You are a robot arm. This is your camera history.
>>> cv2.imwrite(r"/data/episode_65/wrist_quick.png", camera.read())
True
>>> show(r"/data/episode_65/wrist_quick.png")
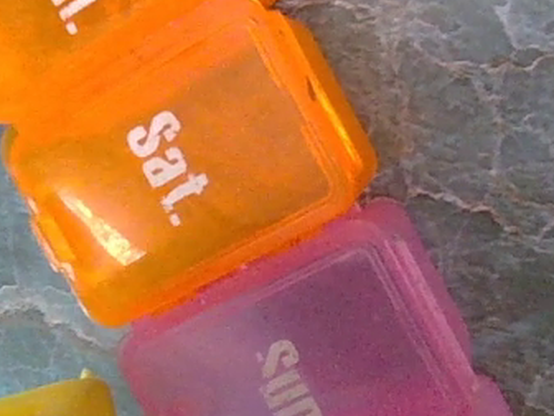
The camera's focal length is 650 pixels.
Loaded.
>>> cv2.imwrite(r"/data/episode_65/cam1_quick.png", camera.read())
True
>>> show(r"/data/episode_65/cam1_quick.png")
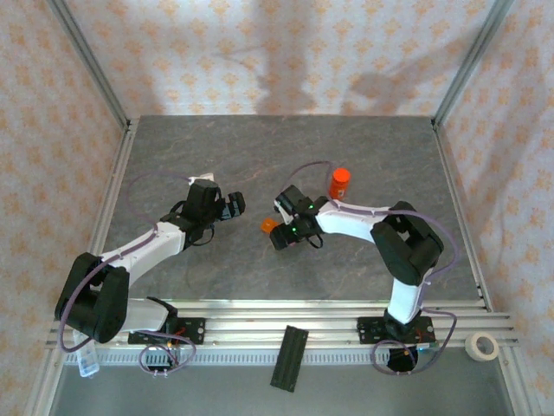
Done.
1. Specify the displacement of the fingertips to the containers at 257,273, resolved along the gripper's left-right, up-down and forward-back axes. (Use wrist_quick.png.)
left: 0.013 m, then up: 0.028 m, then back: 0.006 m
